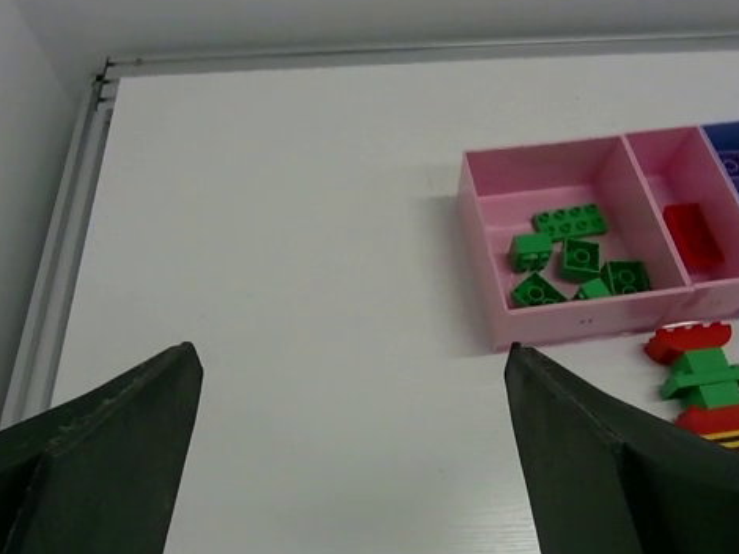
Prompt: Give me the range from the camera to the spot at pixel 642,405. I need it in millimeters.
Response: ~499 mm

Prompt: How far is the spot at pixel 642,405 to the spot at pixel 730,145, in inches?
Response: ~10.9 in

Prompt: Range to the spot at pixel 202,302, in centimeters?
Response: ~55.3 cm

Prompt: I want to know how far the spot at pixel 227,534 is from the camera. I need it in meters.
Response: ~0.456 m

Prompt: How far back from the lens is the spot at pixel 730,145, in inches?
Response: ~23.0 in

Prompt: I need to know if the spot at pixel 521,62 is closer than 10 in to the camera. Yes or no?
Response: no

